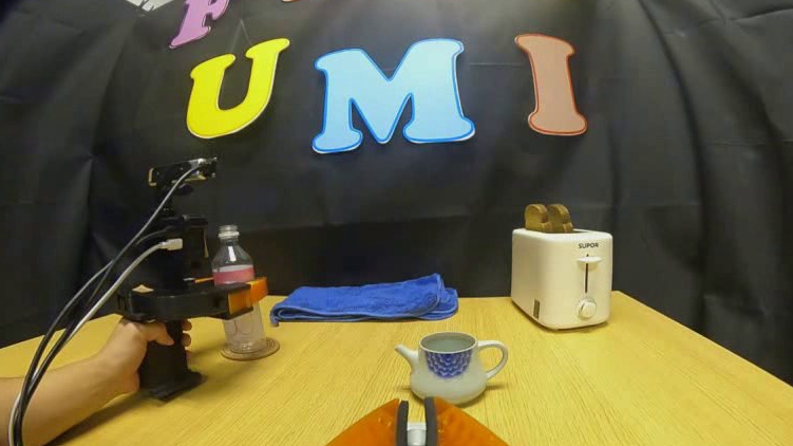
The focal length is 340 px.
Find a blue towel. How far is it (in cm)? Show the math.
Location: (417, 298)
Opposite edges: (280, 301), (457, 295)
Size in the image = √((457 - 280)² + (301 - 295)²) = 177 px
Real size ≈ 33.9 cm
Distance from the camera = focal length · real size / size in the image = 340 · 33.9 / 177 = 65.1 cm
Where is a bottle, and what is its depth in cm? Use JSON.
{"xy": [234, 270], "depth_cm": 40.5}
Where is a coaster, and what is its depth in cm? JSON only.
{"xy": [271, 344], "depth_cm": 46.3}
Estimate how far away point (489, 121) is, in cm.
66.1
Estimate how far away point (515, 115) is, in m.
0.656
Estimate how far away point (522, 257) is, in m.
0.583
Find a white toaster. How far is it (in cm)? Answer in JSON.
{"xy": [563, 261], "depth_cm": 45.3}
